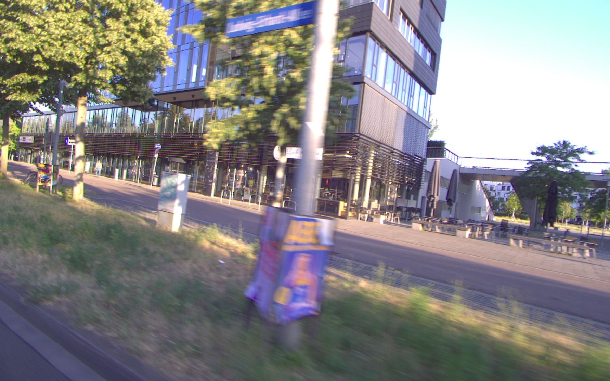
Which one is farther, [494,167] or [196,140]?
[494,167]

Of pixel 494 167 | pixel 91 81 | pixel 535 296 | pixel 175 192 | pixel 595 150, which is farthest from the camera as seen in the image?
pixel 494 167

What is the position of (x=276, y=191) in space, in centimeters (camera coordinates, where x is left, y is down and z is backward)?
(50, 1, -597)

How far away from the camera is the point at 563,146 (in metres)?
28.1

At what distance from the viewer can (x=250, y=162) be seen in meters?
25.6

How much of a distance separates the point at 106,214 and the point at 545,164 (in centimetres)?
3205

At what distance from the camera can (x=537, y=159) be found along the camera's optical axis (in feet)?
93.6

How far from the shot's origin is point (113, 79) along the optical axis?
11.3 meters

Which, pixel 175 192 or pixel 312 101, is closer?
pixel 312 101

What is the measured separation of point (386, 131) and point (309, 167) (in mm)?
21157

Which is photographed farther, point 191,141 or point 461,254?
point 191,141

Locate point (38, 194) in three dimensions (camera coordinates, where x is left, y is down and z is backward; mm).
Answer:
(10603, 137, -13817)

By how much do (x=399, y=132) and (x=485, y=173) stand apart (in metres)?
18.7

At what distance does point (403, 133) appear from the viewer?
25.2 m

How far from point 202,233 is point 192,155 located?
23.1 metres

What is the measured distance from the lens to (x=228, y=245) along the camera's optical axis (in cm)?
775

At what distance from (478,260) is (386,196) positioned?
13.1m

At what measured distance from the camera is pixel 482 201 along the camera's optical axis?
51363 millimetres

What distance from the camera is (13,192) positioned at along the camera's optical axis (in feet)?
41.2

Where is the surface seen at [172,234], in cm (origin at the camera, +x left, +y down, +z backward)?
(304, 97, -788)

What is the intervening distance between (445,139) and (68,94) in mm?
31248

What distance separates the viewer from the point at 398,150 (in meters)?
24.6

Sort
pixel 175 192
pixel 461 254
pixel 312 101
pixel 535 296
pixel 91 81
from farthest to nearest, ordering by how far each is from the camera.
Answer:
pixel 461 254 > pixel 91 81 > pixel 175 192 > pixel 535 296 > pixel 312 101
